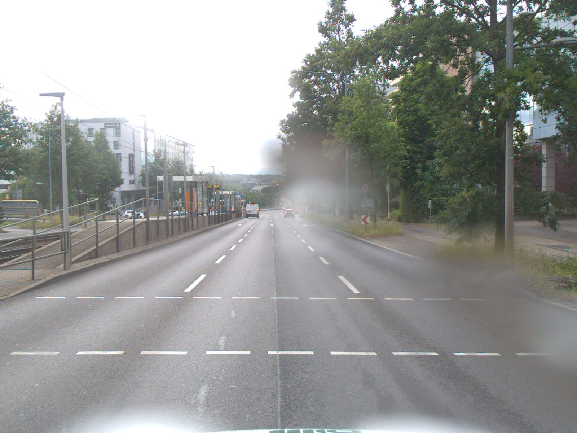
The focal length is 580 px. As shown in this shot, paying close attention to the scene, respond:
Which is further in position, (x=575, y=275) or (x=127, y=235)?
(x=127, y=235)

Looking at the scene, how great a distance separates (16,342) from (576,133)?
13250 mm

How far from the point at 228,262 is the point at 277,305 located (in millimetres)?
8136

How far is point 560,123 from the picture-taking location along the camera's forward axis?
1529 cm

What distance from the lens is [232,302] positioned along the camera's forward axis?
10015 mm

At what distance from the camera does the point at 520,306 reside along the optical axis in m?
9.88

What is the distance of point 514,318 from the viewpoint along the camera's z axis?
28.6 ft

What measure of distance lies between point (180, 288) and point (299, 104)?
34.7 meters

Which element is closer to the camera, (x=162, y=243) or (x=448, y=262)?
(x=448, y=262)

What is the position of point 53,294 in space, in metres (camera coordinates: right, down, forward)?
(-4.39, 1.39, 10.86)

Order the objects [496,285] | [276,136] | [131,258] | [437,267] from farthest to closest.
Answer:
[276,136], [131,258], [437,267], [496,285]

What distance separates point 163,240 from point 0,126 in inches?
1241

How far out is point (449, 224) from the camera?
17.4 m

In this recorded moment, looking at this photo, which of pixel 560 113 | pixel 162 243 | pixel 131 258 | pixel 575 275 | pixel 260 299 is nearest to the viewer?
pixel 260 299

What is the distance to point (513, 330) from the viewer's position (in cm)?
779

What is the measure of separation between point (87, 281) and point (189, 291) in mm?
2830

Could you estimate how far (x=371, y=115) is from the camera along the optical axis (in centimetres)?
3656

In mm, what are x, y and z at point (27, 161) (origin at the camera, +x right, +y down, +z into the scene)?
(-23482, -4746, 52177)

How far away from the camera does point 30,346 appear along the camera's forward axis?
22.0 ft

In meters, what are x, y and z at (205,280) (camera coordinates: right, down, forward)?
(-1.87, 1.37, 13.07)

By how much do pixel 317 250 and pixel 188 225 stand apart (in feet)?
48.9

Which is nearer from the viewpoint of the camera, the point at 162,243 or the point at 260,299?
the point at 260,299

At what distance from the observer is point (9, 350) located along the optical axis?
6537 mm
